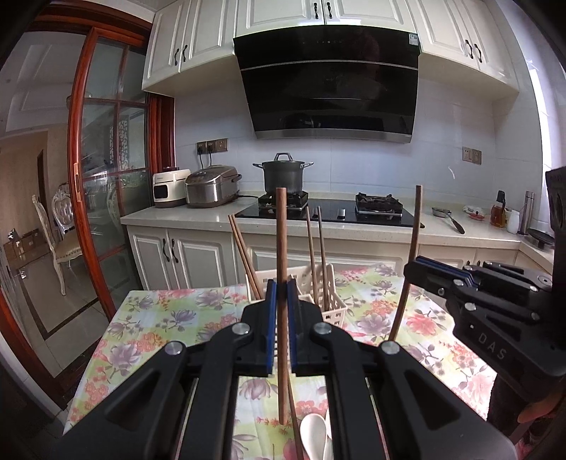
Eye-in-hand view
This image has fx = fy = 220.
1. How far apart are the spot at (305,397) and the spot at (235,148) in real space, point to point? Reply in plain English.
The distance from the spot at (305,397) to the spot at (235,148) is 140.6 cm.
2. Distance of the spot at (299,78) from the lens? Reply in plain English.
The depth at the spot at (299,78) is 88.4 cm.
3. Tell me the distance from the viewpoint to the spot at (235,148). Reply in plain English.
Along the camera's viewing axis, the spot at (235,148) is 135.4 cm out.
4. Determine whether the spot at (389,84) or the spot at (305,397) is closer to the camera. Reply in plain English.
Between the spot at (389,84) and the spot at (305,397), the one closer to the camera is the spot at (305,397).
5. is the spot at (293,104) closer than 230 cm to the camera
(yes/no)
yes
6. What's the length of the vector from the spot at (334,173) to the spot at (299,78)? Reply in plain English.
The Euclidean distance from the spot at (334,173) to the spot at (299,78) measures 60.0 cm.
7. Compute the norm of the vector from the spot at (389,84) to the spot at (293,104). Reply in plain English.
Taking depth into account, the spot at (389,84) and the spot at (293,104) are 51.7 cm apart.
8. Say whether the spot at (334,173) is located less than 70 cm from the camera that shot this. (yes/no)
no
